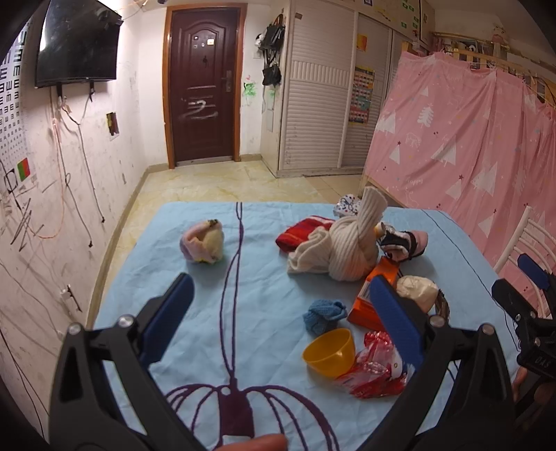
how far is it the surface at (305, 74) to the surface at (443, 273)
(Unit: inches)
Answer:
Close to 80.0 inches.
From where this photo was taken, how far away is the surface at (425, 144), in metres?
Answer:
Approximately 1.249 metres.
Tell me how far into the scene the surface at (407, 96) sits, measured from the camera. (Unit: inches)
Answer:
The surface at (407, 96) sits about 51.3 inches away.
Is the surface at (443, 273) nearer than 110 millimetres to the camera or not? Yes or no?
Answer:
No
